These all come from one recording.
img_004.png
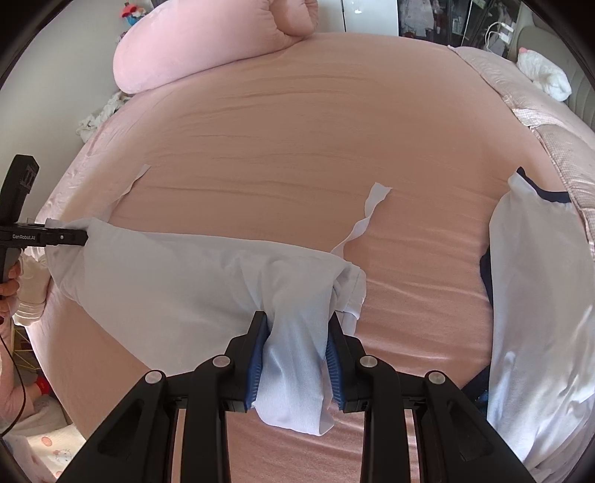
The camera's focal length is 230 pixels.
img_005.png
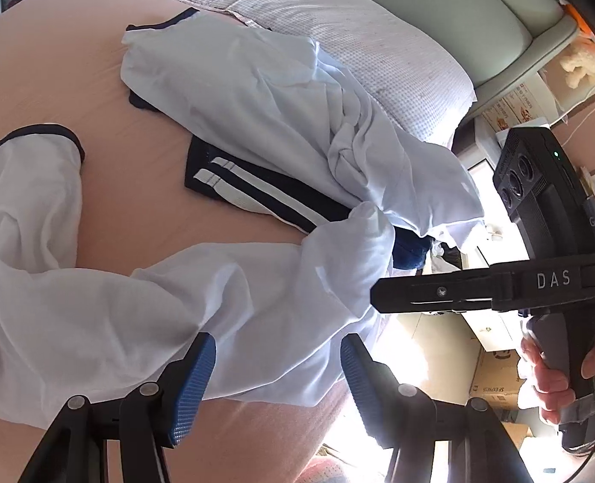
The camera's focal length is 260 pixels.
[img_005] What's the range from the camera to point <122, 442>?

approx. 4.1 cm

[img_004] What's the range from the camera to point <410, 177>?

approx. 18.5 cm

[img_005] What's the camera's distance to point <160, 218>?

approx. 16.5 cm

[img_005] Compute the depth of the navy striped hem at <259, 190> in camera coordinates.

approx. 18.9 cm

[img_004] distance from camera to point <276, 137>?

approx. 24.1 cm

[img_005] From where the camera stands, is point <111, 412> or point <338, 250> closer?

point <111, 412>

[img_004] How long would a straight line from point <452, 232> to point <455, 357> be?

approx. 9.8 cm

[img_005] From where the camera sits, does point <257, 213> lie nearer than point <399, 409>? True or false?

false

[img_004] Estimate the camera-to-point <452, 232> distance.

approx. 15.5 cm

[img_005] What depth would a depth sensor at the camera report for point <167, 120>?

approx. 19.3 cm

